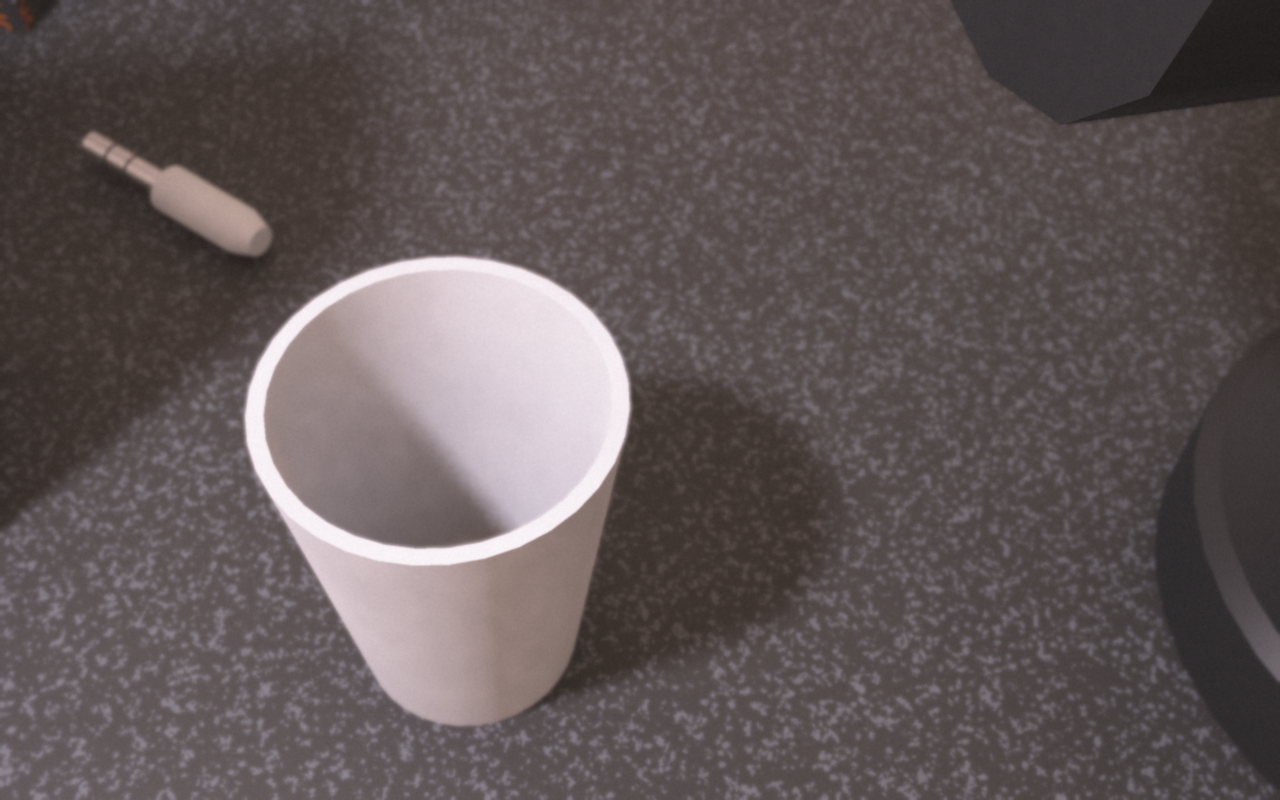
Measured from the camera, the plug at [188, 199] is 15 inches away.
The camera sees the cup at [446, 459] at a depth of 12 inches.
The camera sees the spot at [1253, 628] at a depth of 11 inches.
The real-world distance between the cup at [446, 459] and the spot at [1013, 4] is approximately 6 inches.
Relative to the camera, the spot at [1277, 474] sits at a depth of 12 inches.
